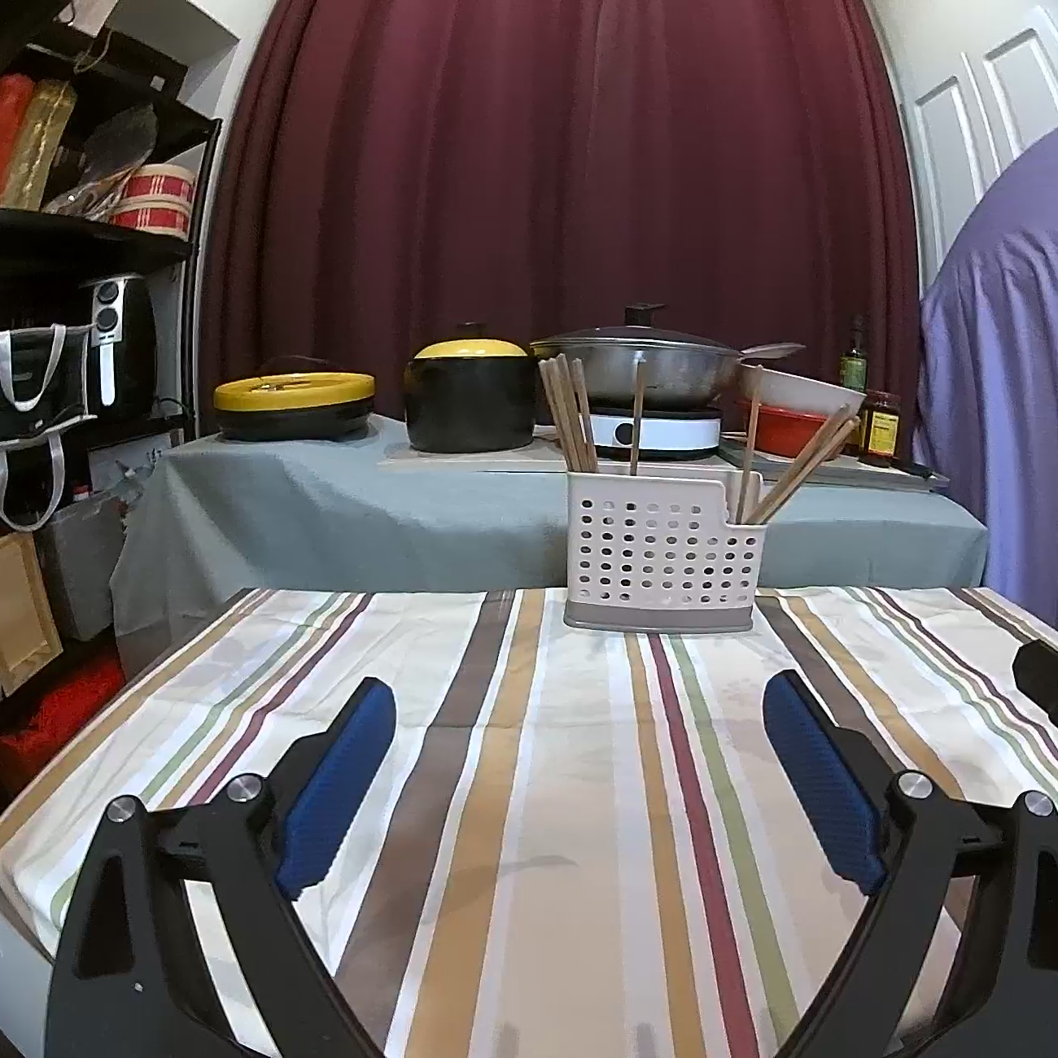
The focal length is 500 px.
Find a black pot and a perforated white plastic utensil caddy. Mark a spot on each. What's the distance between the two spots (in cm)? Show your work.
Black pot: at (469, 391), depth ~ 68.5 cm
Perforated white plastic utensil caddy: at (659, 556), depth ~ 44.2 cm
Gap in the image plane ~ 32.7 cm
Depth gap = 68.5 - 44.2 = 24.3 cm
Distance = sqrt(gap in the image plane**2 + depth gap**2) = sqrt(32.7**2 + 24.3**2) = 40.7 cm
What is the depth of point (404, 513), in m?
0.596
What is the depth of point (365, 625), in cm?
45.2
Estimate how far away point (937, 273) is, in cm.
85.0
